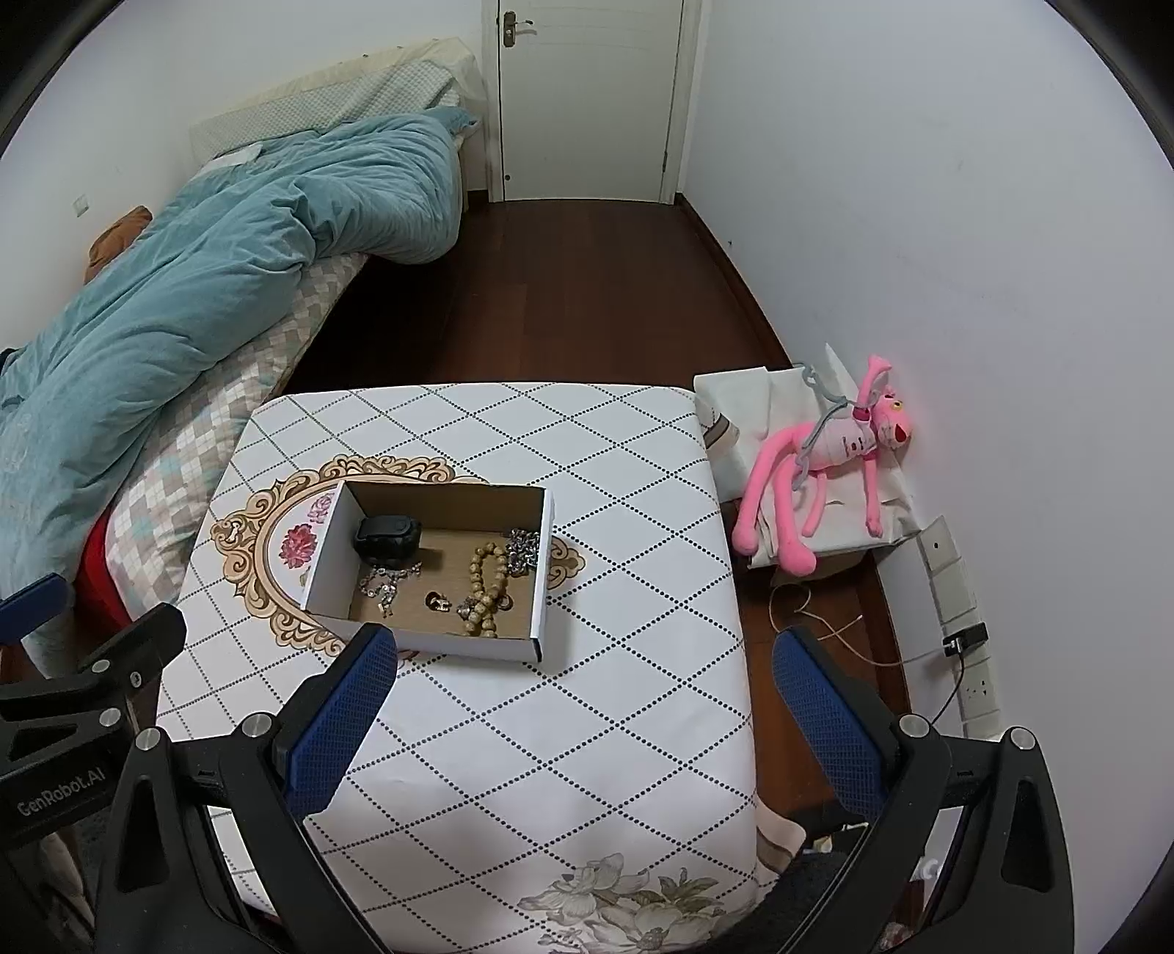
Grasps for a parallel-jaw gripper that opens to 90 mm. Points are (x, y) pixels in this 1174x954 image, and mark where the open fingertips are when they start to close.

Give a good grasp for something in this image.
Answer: [[411, 666], [423, 618]]

